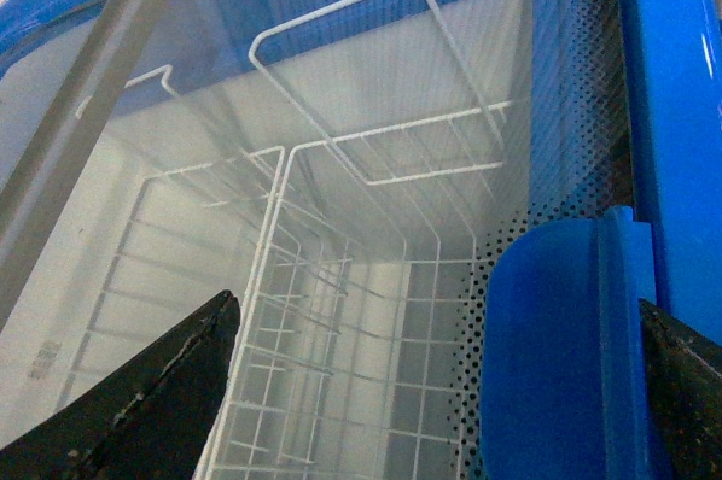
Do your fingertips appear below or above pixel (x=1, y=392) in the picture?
Above.

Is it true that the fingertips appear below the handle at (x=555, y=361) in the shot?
No.

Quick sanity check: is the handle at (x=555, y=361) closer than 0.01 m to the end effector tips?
No.

